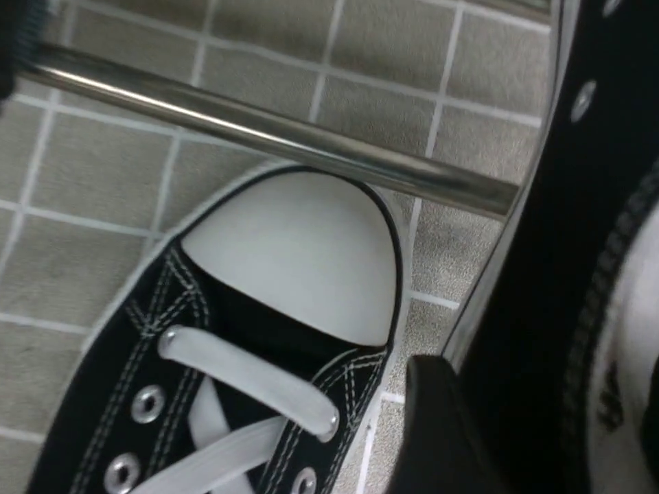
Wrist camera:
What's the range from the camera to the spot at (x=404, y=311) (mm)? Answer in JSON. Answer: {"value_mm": 241}
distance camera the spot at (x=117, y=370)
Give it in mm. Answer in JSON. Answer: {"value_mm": 163}
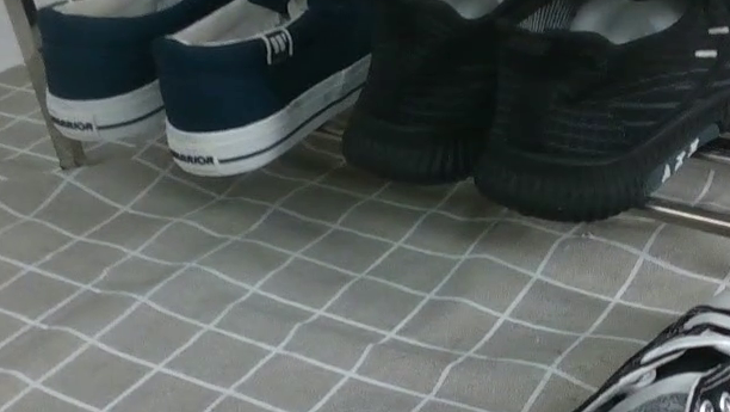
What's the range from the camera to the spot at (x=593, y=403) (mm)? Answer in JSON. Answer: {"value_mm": 399}
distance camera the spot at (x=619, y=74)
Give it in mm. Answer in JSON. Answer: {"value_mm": 513}
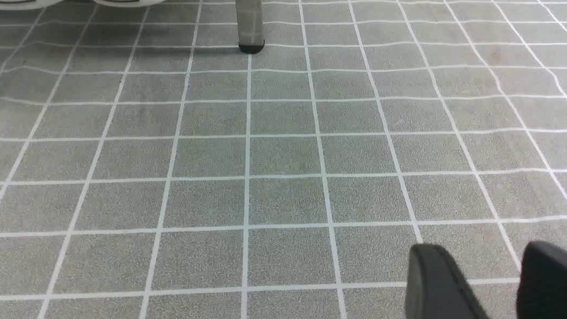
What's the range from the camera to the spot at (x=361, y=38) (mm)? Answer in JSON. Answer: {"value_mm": 435}
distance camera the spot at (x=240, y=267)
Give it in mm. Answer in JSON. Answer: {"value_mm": 262}
